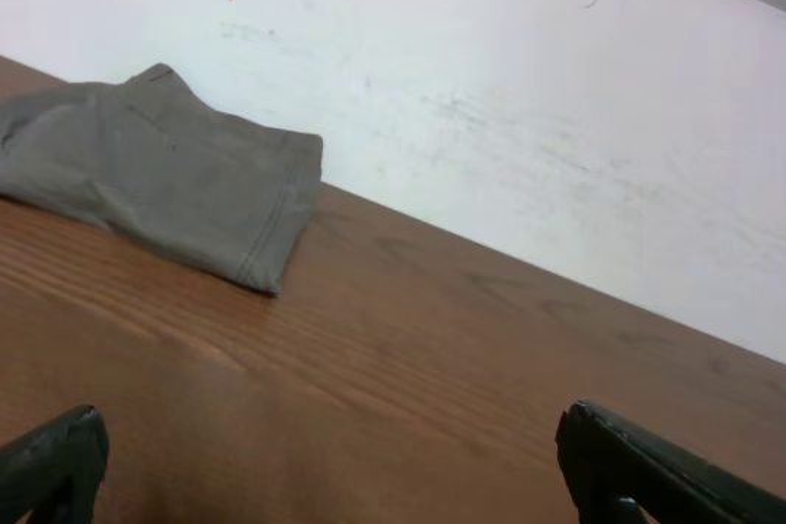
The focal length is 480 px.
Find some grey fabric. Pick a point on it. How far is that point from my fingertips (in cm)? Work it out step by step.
Where the fingertips would meet: at (329, 429), depth ≈ 9.5 cm
Grey fabric: at (118, 155), depth ≈ 41.4 cm
Ahead = object depth − fingertip depth = 41.4 − 9.5 = 31.9 cm
Right of the fingertips ≈ -18.6 cm
Down from the fingertips ≈ -12.4 cm
Distance = √(ahead² + right² + down²) = √(31.9² + (-18.6)² + (-12.4)²) = 39.0 cm
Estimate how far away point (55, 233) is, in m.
0.355
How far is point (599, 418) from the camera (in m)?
0.082
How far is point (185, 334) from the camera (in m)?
0.323
